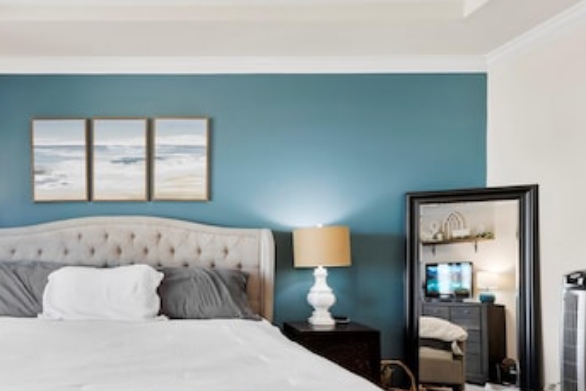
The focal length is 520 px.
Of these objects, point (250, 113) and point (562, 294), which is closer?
point (562, 294)

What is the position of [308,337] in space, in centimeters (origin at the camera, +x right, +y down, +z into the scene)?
(9, 88, 320)

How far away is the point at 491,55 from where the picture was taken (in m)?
4.02

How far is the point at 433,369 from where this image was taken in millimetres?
3616

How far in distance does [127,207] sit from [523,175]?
2.63m

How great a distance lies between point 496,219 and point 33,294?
9.69 ft

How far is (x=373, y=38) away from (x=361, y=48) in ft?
0.61

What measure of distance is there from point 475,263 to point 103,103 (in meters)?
2.72

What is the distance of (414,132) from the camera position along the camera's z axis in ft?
13.0

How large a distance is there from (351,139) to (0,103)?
2463mm

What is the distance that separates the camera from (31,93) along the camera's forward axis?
3.45m

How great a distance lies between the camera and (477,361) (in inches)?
139

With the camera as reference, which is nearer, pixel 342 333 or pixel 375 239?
pixel 342 333

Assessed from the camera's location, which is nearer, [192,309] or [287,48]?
[192,309]

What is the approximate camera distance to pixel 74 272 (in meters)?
2.84

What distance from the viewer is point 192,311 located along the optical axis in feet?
9.51

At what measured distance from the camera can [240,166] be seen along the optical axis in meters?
3.69

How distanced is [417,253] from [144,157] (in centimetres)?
200

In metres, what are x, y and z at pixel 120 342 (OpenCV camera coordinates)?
(-0.72, 0.61, 2.03)

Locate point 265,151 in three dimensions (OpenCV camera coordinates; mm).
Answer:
(-213, -301, 3738)

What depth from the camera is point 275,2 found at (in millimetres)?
3165
